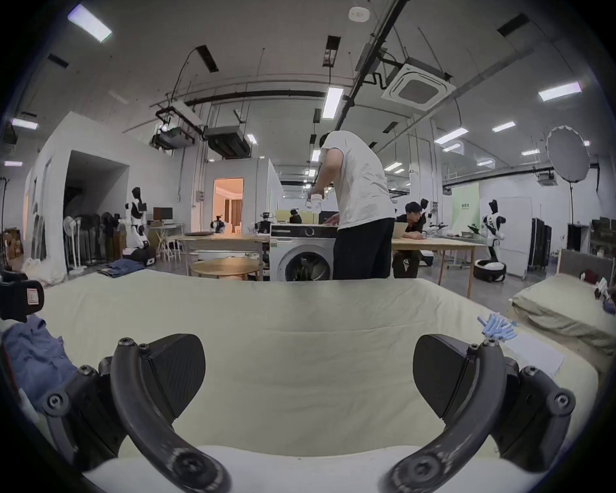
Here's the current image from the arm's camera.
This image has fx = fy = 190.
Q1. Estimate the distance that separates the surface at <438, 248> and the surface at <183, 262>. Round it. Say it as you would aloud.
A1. one hundred sixty-nine inches

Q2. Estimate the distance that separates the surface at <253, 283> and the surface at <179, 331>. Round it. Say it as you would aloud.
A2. nineteen inches

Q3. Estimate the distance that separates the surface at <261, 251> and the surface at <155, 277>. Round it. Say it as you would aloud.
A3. thirty-seven inches

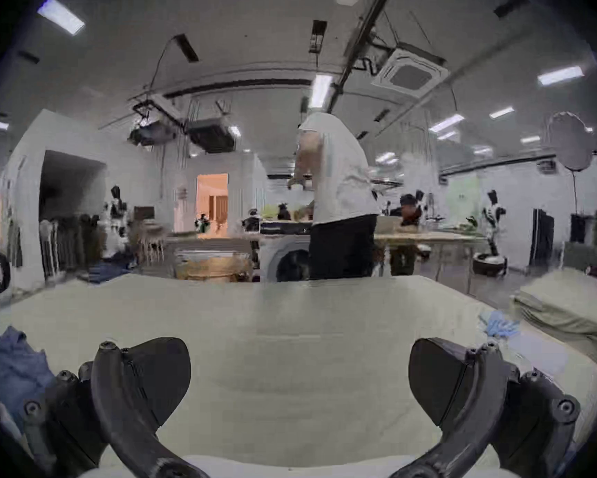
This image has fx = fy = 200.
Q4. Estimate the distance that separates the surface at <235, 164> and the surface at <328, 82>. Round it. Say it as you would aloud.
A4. one hundred sixty inches

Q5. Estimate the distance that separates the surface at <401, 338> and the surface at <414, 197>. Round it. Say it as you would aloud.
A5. eighty-five inches

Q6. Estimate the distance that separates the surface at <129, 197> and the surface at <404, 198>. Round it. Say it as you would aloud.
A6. two hundred forty inches

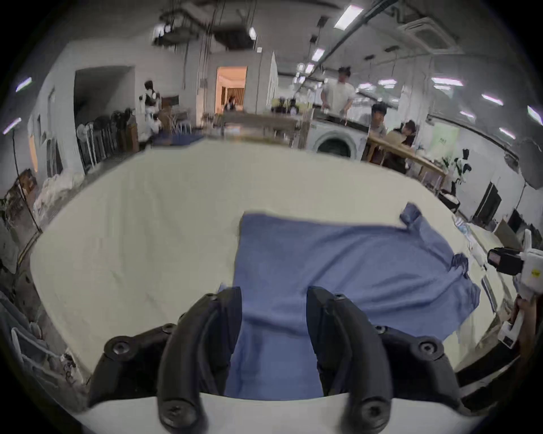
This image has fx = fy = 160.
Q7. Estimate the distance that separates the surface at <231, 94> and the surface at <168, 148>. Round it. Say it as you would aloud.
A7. two hundred thirty-nine inches

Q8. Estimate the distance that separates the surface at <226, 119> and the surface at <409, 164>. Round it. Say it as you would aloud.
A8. one hundred eighty-six inches

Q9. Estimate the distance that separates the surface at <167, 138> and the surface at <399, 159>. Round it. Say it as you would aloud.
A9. one hundred thirteen inches

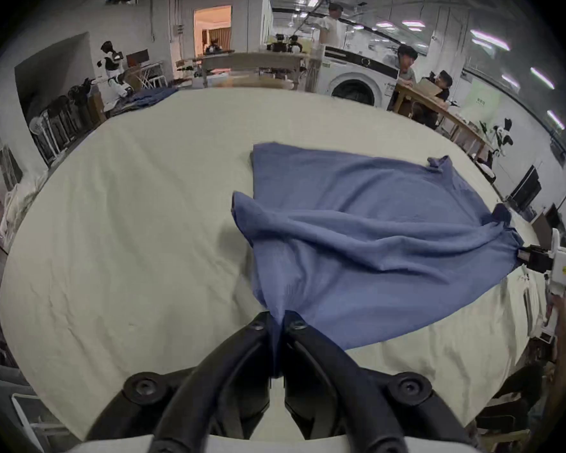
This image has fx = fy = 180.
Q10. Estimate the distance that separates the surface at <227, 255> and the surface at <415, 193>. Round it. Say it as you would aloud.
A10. thirteen inches

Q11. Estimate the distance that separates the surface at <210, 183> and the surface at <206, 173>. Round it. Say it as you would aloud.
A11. one inch

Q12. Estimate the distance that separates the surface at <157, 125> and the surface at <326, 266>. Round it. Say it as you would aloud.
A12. twenty-one inches

